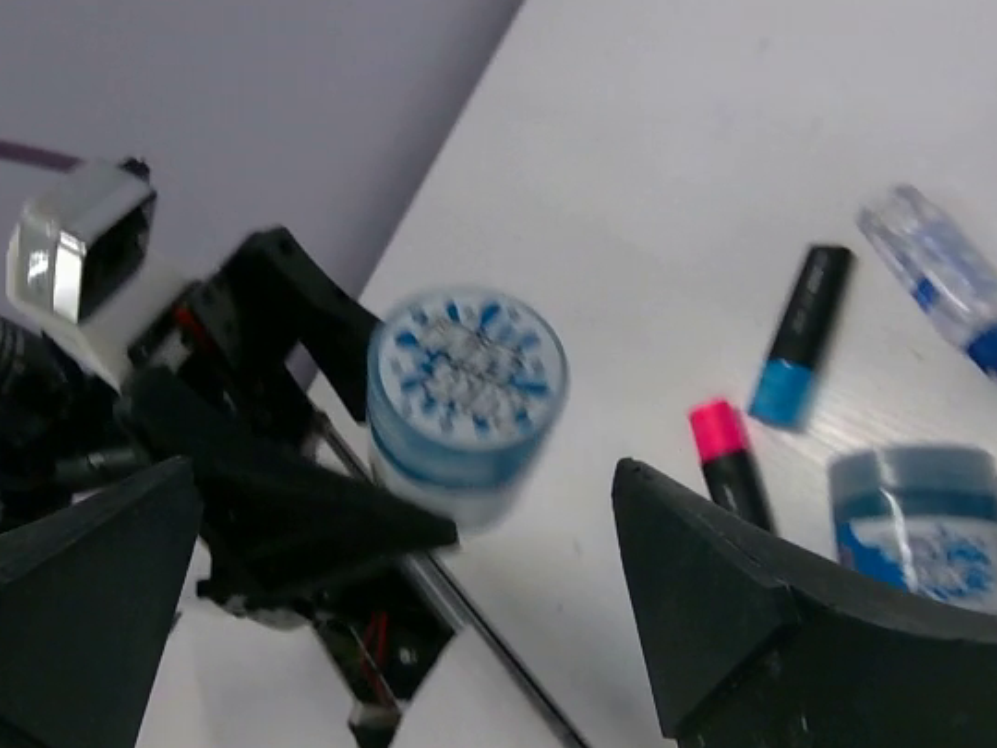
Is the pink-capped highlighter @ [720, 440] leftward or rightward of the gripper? right
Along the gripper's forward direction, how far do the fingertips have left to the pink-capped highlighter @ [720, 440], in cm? about 15.9 cm
